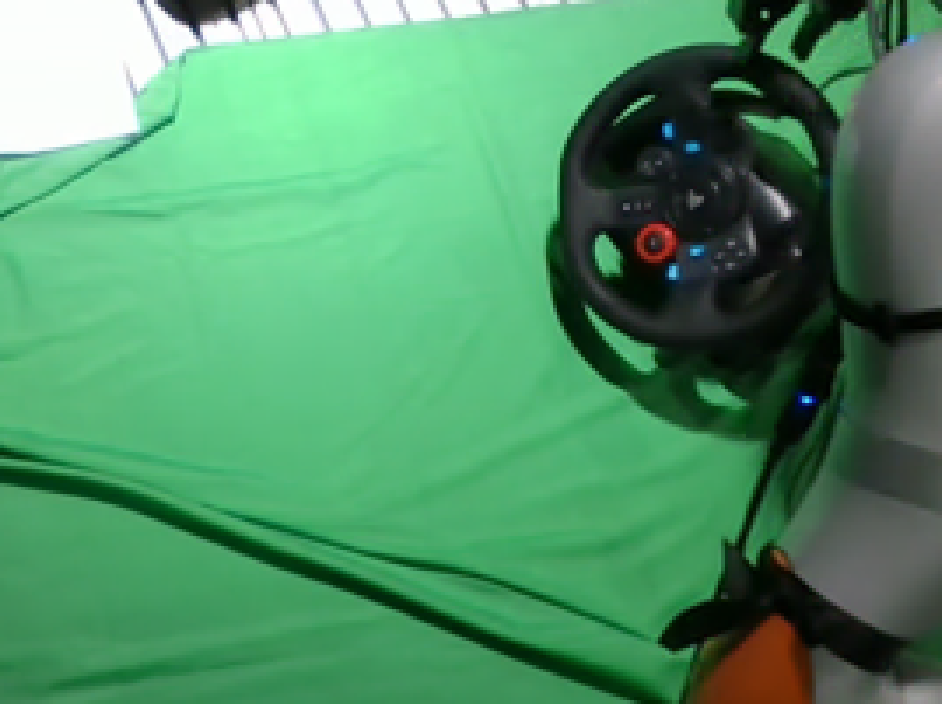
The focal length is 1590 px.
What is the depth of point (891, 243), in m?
0.91
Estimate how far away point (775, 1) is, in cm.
133.0
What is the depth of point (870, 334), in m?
0.94
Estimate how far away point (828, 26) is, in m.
1.36
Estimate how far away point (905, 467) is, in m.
0.93
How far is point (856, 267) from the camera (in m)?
0.94
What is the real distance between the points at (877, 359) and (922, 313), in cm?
4.4
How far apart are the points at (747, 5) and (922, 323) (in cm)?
49.0
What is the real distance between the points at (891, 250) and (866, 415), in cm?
10.6
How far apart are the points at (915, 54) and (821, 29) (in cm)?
48.7
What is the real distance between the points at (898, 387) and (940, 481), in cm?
6.0
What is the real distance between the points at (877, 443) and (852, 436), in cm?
2.0
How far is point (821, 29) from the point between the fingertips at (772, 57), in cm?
4.6
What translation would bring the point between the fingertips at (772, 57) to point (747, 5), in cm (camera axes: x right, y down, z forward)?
-4.6, -2.6, -8.3
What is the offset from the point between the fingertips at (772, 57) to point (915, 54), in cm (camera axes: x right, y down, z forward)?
-7.1, 10.1, -48.5
